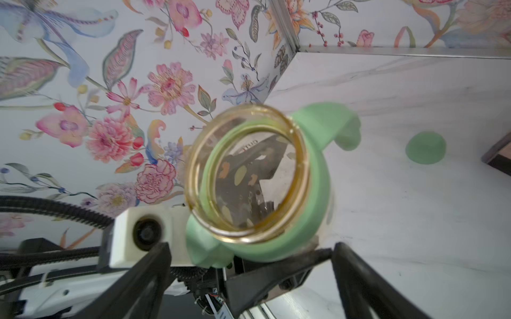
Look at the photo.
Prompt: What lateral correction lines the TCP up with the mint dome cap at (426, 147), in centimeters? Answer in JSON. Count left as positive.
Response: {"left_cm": -35.3}

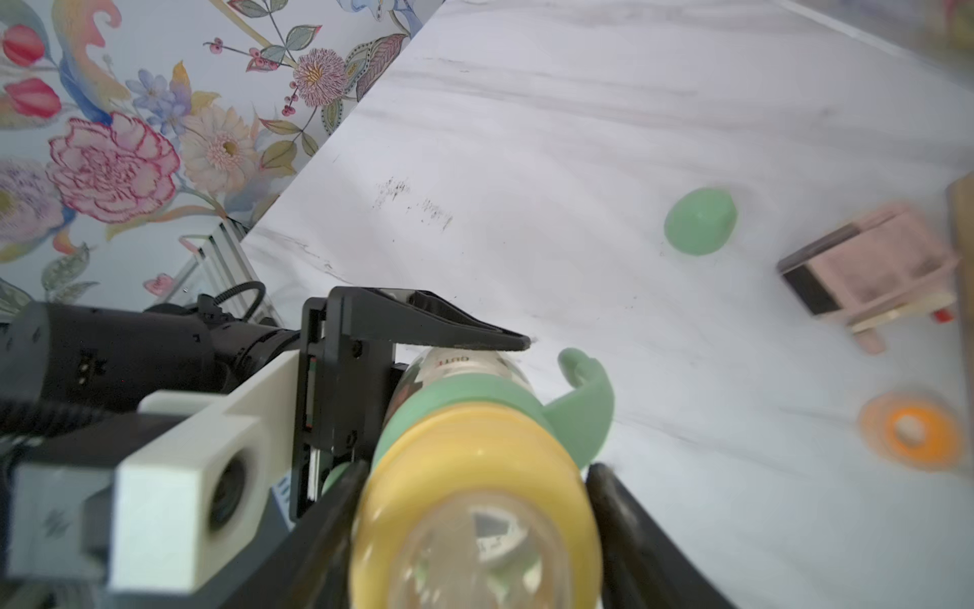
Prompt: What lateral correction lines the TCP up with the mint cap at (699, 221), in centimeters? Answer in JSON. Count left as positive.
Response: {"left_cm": -20.7}

